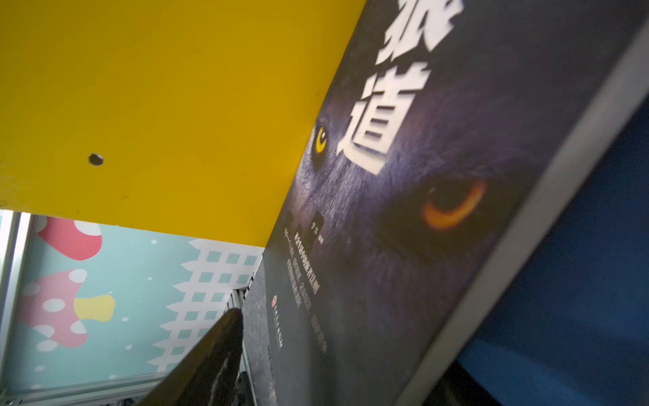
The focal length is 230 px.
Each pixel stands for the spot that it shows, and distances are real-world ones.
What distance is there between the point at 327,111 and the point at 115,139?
0.12 meters

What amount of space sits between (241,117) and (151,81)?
0.159 ft

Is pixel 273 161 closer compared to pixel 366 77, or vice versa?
pixel 366 77

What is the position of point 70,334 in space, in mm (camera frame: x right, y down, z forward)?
(-546, 288, 497)

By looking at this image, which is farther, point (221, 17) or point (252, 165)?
point (252, 165)

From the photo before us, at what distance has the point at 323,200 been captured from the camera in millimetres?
121

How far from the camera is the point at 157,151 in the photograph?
13.4cm

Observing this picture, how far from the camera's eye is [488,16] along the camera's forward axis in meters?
0.06

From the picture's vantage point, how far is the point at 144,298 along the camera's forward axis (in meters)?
0.54

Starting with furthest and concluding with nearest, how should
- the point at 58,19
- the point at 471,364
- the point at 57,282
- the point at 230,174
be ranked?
the point at 57,282 > the point at 230,174 > the point at 58,19 > the point at 471,364

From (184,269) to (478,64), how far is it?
66.2 centimetres

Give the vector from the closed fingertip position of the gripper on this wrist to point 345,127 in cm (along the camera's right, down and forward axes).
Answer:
(1.6, -8.5, 2.9)

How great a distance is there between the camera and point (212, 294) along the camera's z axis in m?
0.63

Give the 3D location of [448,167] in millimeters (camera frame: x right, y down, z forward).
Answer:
(34, -7, 60)

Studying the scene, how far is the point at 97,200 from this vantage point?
13.0 cm

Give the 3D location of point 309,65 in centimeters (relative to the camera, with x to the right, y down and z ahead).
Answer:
(-0.7, -8.2, 15.5)

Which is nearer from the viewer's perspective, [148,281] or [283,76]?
[283,76]

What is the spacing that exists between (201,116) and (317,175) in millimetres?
78

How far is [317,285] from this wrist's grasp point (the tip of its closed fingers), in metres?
0.01

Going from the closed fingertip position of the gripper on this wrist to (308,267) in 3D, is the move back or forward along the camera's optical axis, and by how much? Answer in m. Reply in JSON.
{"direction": "forward", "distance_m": 0.020}

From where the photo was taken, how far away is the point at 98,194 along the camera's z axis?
129 mm

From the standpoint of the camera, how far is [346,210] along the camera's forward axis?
0.10m

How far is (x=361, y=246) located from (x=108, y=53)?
14.7 cm

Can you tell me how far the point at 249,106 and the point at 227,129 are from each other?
0.02m

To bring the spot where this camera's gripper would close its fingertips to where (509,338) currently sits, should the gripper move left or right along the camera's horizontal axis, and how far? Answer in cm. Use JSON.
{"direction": "right", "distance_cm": 6.1}

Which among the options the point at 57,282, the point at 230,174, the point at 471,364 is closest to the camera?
the point at 471,364

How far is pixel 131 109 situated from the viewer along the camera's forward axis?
0.12 m
